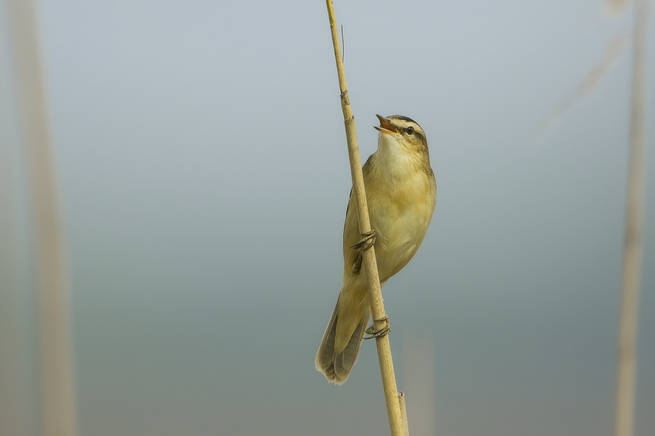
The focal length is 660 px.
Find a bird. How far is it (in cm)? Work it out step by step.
Pixel: (388, 236)
Edge pixels: (329, 382), (416, 123)
Apparent size = √((416 - 329)² + (382 - 123)²) = 273 px
Actual size ≈ 10.8 cm
Distance from the camera = focal length × actual size / apparent size = 660 × 10.8 / 273 = 26.1 cm
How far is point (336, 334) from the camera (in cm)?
28.2
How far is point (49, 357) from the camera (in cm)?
17.1
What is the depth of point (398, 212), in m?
0.254
